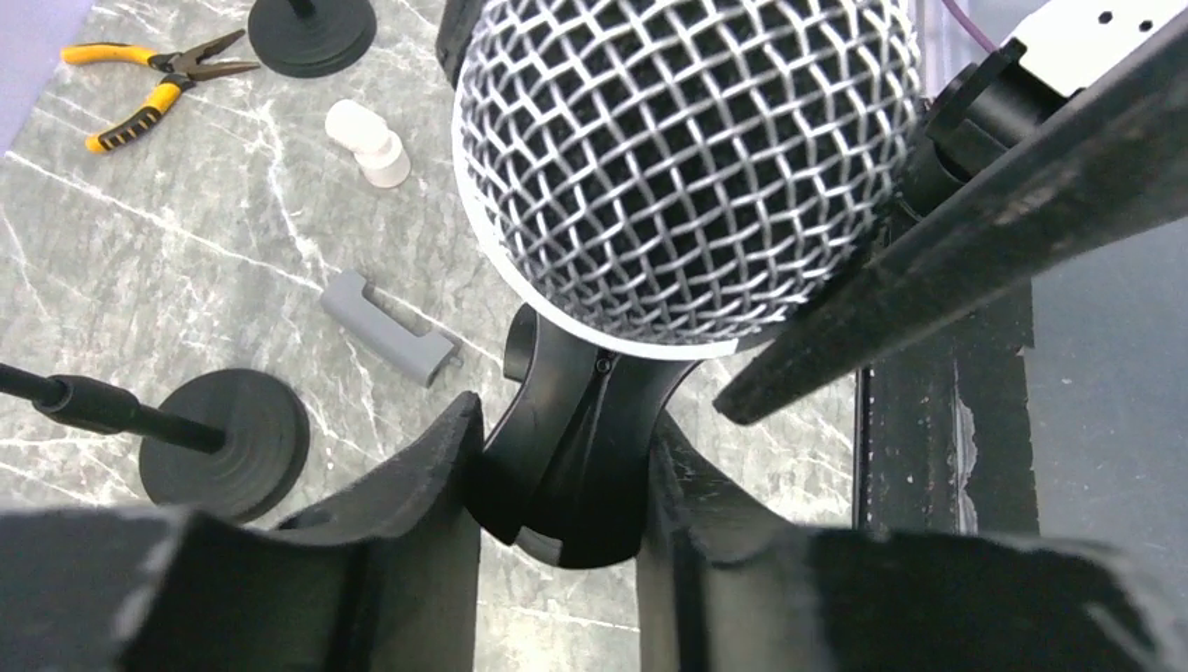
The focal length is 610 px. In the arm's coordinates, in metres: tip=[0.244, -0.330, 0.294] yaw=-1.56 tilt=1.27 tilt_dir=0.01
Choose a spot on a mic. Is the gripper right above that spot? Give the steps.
Mic: at (682, 129)
Spot straight below the gripper: (567, 410)
Error right in the image ~ 0.015 m
Error up in the image ~ 0.002 m
Image right, in the arm's axes = (cos(yaw), sin(yaw)) = (cos(-1.56), sin(-1.56)) = (0.011, -1.000)
Image up, in the arm's axes = (-sin(yaw), cos(yaw)) = (1.000, 0.011)
Move = error right * image right + error up * image up = 0.015 * (0.011, -1.000) + 0.002 * (1.000, 0.011) = (0.002, -0.015) m
Target = tip + move = (0.244, -0.330) + (0.002, -0.015) = (0.246, -0.345) m
Distance to move = sqrt(0.002**2 + (-0.015)**2) = 0.015 m
Lined up (within 0.02 m)? 0.015 < 0.02, so yes
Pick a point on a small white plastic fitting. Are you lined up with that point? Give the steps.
Small white plastic fitting: at (356, 126)
Spot straight below the gripper: (567, 410)
Error right in the image ~ -0.172 m
Error up in the image ~ 0.275 m
Image right, in the arm's axes = (cos(yaw), sin(yaw)) = (cos(-1.56), sin(-1.56)) = (0.011, -1.000)
Image up, in the arm's axes = (-sin(yaw), cos(yaw)) = (1.000, 0.011)
Move = error right * image right + error up * image up = -0.172 * (0.011, -1.000) + 0.275 * (1.000, 0.011) = (0.273, 0.175) m
Target = tip + move = (0.244, -0.330) + (0.273, 0.175) = (0.517, -0.155) m
Distance to move = sqrt(0.273**2 + 0.175**2) = 0.324 m
Lined up (within 0.02 m)? 0.324 >= 0.02, so no
